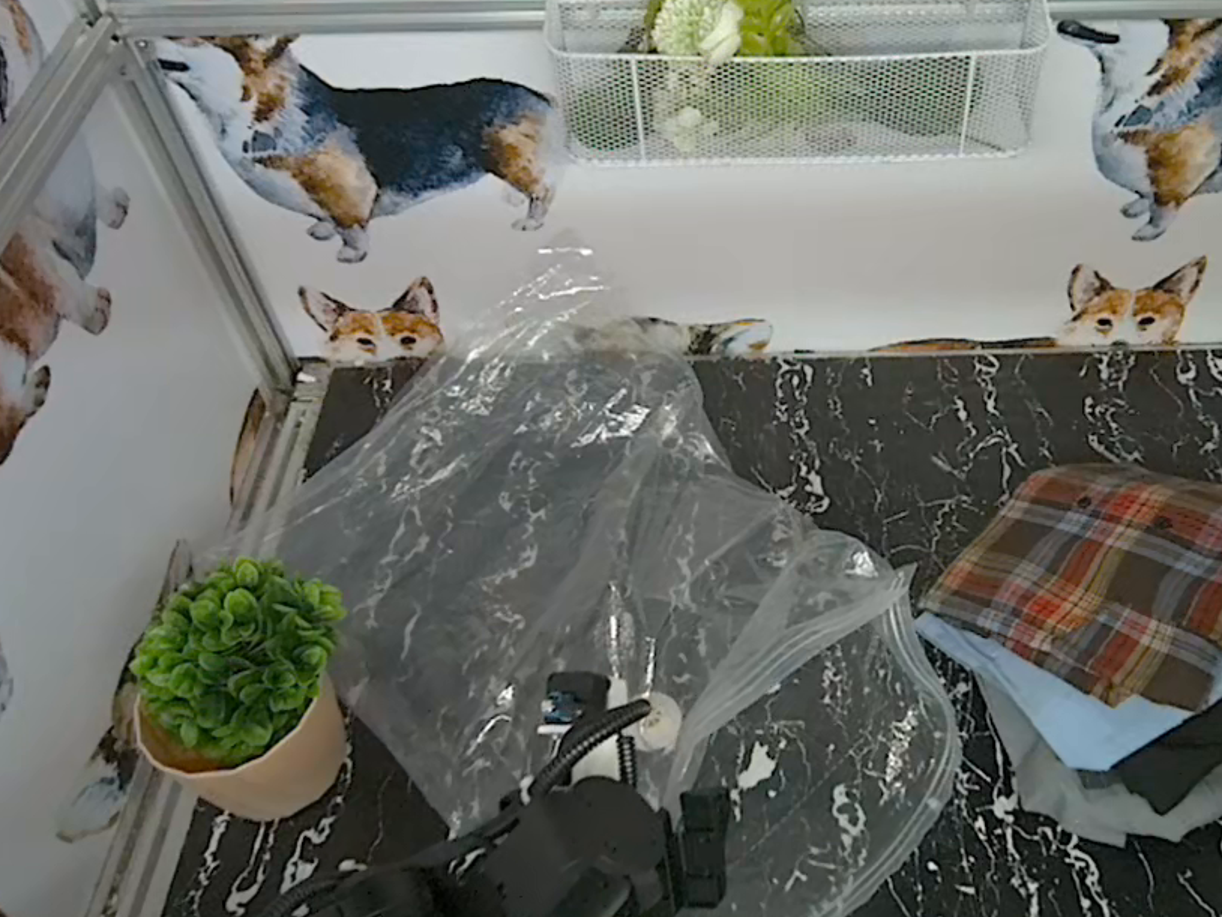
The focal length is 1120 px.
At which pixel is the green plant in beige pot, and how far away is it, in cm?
(239, 706), 82.5 cm
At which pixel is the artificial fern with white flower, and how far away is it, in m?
(740, 2), 0.832 m
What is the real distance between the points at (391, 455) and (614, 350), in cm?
27.0
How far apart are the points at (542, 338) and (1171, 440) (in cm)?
66.1
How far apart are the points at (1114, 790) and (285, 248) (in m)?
0.94
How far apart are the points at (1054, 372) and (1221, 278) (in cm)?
20.5
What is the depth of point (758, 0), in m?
0.83
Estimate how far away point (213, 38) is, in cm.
97.7
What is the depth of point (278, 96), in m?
1.02
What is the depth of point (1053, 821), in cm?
89.4
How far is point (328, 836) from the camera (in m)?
0.90
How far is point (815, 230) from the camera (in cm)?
114.1
